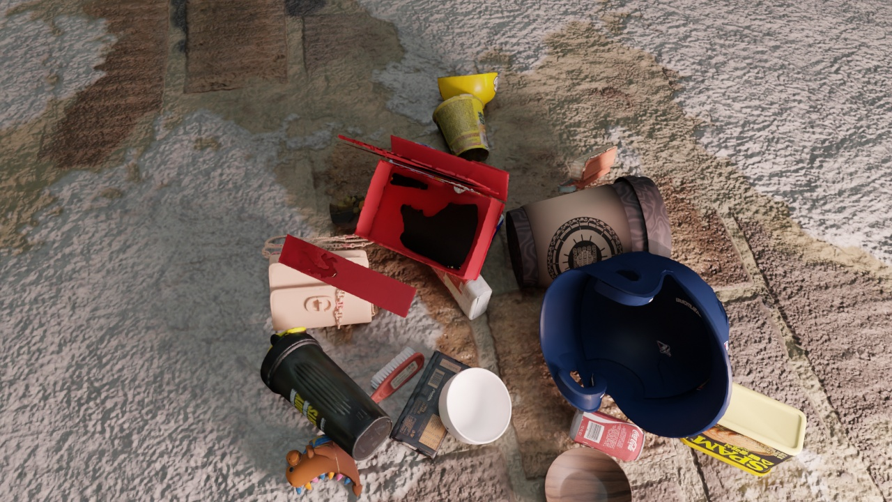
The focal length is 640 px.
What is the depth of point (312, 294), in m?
0.984
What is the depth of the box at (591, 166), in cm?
111.8
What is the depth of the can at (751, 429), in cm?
90.1
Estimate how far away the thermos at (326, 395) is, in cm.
89.2
